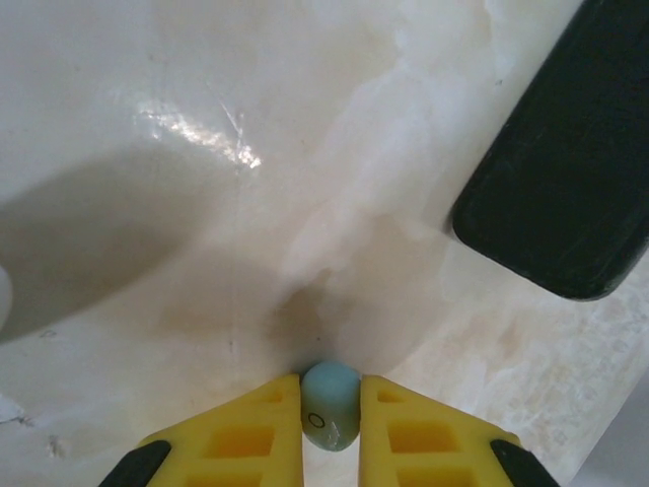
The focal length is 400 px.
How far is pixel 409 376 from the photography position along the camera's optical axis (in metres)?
0.121

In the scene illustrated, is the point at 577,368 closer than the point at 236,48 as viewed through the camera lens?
No

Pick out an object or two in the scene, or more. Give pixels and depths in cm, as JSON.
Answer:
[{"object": "tiny light-blue earbud", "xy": [332, 416], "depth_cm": 8.6}]

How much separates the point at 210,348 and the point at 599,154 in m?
0.089

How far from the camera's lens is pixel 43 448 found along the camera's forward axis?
65 mm

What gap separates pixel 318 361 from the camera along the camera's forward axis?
0.313 ft

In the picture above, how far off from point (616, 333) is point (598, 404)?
3.33 inches

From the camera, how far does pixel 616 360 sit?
25.8 centimetres

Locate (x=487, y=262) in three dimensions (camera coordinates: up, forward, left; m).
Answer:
(-0.004, 0.119, -0.049)

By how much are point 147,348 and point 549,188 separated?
8.8 centimetres

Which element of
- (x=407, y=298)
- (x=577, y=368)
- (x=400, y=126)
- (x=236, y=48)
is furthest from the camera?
(x=577, y=368)

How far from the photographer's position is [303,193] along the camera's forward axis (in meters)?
0.074

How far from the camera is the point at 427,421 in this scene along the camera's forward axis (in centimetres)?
7.1

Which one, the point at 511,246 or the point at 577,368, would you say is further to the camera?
the point at 577,368

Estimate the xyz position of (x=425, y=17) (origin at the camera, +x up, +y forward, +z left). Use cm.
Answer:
(4.2, 7.3, -1.8)

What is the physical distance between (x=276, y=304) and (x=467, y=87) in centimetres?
6.2

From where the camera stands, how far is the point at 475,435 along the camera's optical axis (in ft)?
0.214

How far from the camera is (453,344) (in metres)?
0.128
